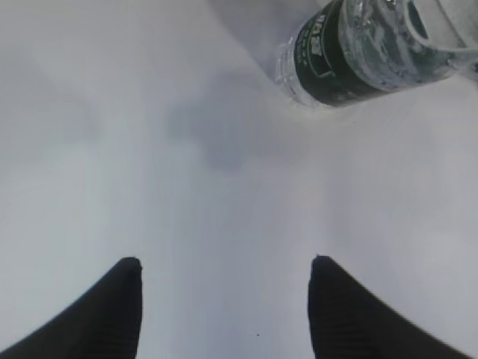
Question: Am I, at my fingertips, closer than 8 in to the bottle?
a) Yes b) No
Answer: a

